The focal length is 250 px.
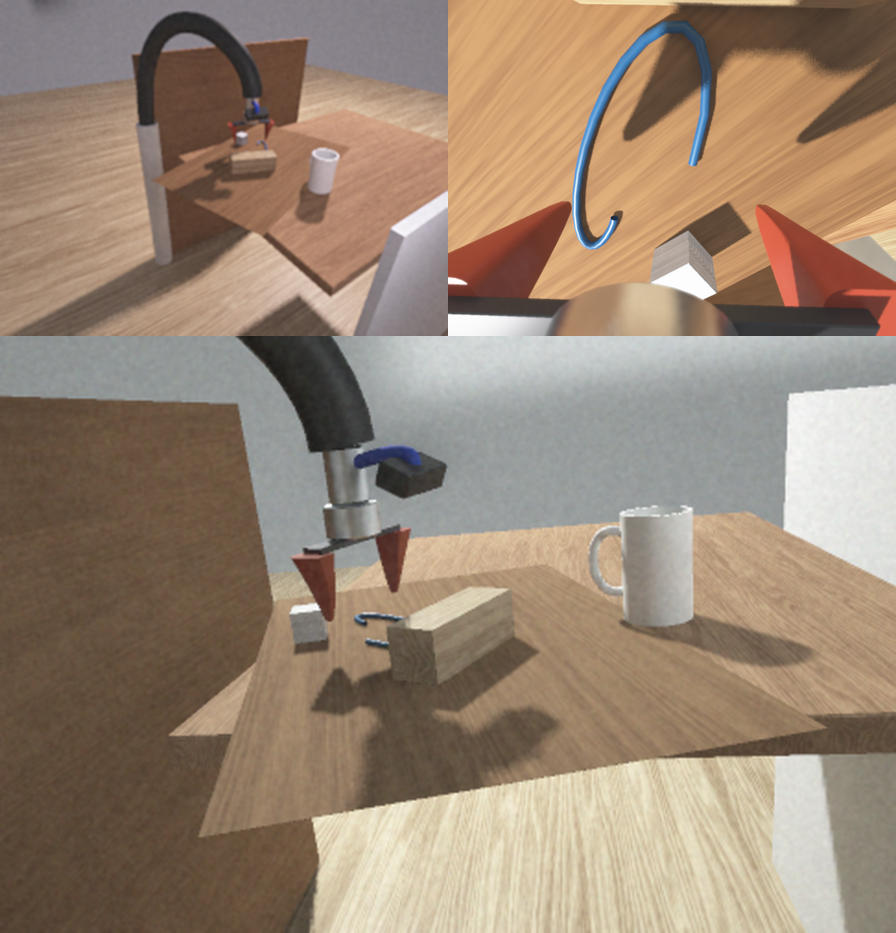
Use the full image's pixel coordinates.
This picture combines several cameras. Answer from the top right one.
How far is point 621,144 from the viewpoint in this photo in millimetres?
165

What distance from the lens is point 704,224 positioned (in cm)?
19.0

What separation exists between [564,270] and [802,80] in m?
0.233

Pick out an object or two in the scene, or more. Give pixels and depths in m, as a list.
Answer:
- block [684, 266]: 0.163 m

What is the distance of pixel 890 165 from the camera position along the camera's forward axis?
164mm

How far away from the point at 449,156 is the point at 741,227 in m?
0.216

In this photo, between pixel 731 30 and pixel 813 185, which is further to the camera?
pixel 813 185

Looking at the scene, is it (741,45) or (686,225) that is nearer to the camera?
(741,45)

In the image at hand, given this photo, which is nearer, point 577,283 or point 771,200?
point 771,200

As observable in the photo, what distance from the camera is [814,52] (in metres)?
0.137

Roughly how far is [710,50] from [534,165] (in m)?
0.139

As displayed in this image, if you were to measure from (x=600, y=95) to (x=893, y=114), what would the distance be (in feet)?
0.579

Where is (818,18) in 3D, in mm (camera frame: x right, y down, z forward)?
(77, -79, 131)

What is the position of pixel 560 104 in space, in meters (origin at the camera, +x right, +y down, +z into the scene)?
(-0.070, -0.040, 0.155)

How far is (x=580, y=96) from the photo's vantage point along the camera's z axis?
0.502 ft

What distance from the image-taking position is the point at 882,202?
176 mm

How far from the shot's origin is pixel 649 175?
174 millimetres

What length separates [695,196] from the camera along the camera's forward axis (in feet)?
0.591
